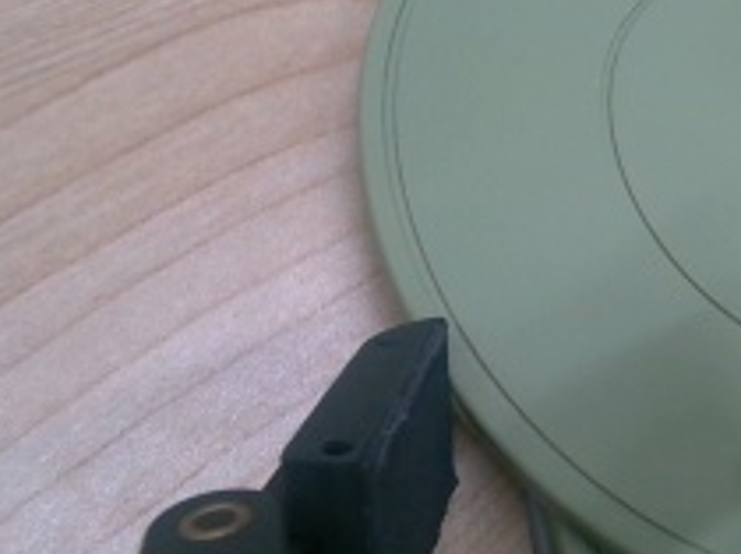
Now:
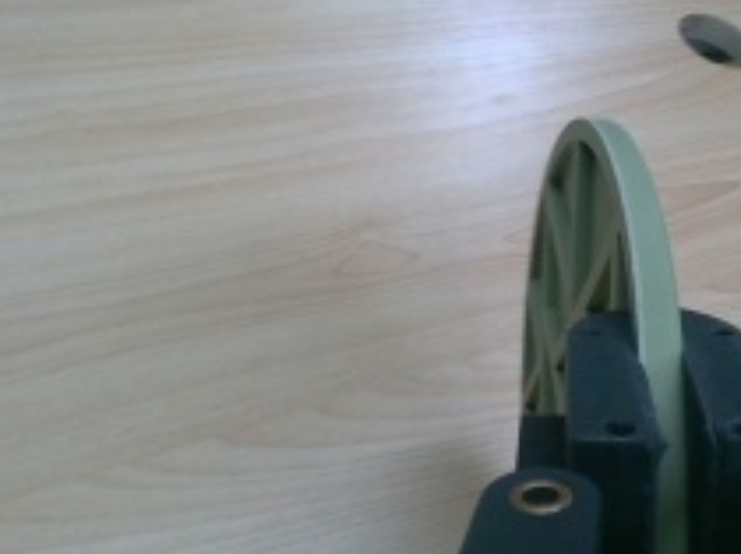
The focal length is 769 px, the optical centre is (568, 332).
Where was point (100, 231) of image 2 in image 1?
out of view
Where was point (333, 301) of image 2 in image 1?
out of view
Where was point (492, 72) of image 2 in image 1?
out of view
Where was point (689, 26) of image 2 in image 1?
out of view
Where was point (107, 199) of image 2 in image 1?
out of view
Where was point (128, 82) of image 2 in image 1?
out of view
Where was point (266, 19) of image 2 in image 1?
out of view
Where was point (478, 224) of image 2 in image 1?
out of view
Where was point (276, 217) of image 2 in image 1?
out of view
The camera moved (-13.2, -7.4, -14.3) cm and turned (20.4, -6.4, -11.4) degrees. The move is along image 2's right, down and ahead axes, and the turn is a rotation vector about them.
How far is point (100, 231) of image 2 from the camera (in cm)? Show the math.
Match in image 1: out of view, so can't triangulate
Depth ~ 25.8 cm
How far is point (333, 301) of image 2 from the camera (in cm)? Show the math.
Match in image 1: out of view, so can't triangulate
Depth ~ 27.1 cm
